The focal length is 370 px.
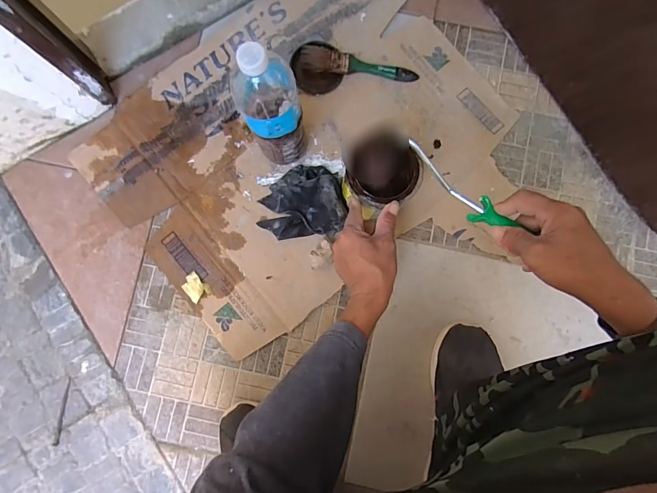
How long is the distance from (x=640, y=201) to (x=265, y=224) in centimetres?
61.5

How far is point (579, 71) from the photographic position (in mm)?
579

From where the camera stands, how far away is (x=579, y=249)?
1.072ft

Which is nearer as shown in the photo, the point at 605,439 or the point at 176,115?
the point at 605,439

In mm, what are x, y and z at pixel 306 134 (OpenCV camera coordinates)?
(-39, -194, 636)

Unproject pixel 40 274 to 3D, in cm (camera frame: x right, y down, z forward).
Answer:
(-48.7, 4.7, 62.2)

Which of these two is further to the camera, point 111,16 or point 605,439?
point 111,16

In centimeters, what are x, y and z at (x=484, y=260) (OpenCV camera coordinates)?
(26.3, 2.4, 61.9)

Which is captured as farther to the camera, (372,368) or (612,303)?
(372,368)

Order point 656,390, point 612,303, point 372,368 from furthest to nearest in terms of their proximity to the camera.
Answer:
1. point 372,368
2. point 612,303
3. point 656,390

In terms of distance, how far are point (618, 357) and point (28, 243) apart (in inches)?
32.21

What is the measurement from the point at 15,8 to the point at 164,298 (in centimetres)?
42.4

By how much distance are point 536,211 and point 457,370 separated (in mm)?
285

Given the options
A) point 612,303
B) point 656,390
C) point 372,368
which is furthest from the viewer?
point 372,368

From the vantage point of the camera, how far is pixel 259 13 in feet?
2.15

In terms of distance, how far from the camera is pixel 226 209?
62.1 centimetres

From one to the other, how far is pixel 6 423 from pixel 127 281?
0.30 meters

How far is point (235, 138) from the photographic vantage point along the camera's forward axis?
0.64 m

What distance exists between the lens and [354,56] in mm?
634

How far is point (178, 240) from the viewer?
2.027 feet

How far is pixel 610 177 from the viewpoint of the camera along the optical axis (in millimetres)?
623

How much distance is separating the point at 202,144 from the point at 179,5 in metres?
0.25

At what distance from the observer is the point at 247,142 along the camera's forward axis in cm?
63.7
